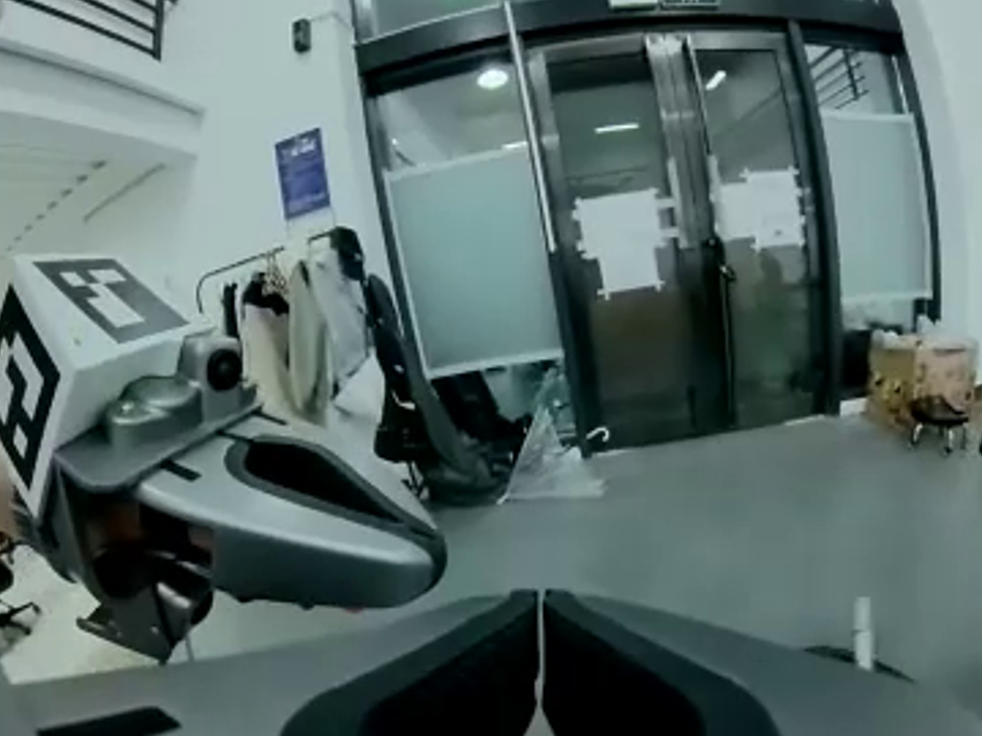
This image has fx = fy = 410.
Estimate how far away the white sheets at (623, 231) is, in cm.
236.5
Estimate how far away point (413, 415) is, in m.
1.971
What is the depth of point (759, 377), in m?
2.386
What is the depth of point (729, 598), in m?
1.246
